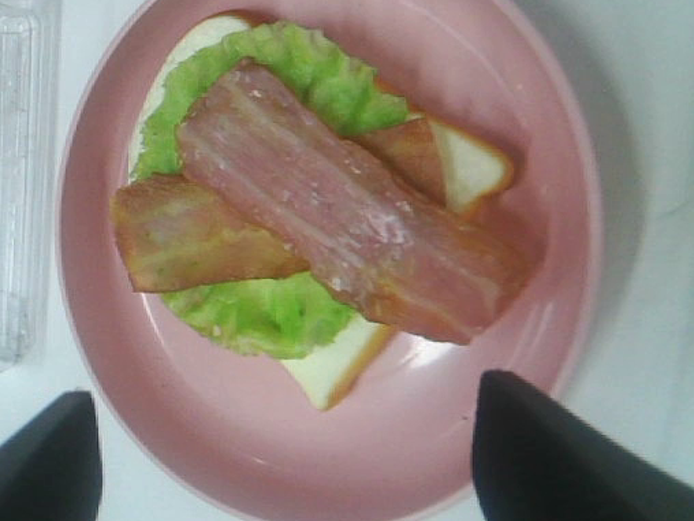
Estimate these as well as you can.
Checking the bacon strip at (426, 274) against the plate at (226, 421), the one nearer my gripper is the bacon strip.
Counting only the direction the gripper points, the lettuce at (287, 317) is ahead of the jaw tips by 4.5 inches.
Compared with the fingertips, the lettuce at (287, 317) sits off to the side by 0.3 inches to the right.
